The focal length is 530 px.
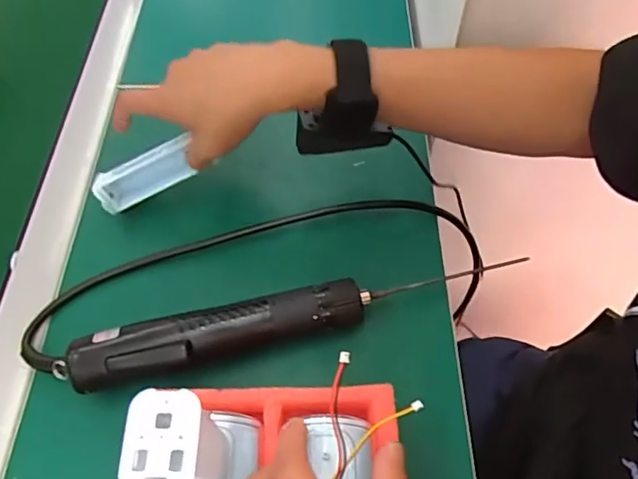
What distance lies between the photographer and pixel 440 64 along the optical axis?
0.35m

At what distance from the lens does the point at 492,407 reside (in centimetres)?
45.9

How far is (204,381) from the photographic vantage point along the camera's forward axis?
369 millimetres

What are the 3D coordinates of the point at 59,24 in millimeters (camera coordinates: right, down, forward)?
(-938, -776, 1934)

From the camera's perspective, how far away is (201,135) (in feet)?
1.21

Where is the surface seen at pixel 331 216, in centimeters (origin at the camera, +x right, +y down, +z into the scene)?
(1.0, -1.8, 42.3)

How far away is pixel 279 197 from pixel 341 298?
0.501 ft

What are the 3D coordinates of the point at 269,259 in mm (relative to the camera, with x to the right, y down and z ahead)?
(-39, 16, 427)

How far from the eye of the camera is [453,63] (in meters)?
0.35

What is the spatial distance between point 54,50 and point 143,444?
7.014ft

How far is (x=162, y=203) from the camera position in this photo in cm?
46.4

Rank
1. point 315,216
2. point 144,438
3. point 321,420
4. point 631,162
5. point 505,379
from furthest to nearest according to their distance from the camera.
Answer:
point 505,379 → point 315,216 → point 631,162 → point 321,420 → point 144,438

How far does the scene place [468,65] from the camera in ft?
1.13

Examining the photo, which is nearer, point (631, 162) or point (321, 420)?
point (321, 420)

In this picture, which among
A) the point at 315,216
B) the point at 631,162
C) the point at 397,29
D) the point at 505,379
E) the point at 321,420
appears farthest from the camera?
the point at 397,29

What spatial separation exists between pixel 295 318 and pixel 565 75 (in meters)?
0.24

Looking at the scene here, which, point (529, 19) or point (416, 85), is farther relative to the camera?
point (529, 19)

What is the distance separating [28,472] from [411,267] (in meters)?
0.30

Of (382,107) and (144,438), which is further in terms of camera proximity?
(382,107)

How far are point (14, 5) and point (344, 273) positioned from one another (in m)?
1.96

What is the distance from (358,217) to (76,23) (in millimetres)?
1936

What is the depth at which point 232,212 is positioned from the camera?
0.49 meters

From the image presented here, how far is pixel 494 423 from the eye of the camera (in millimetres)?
447
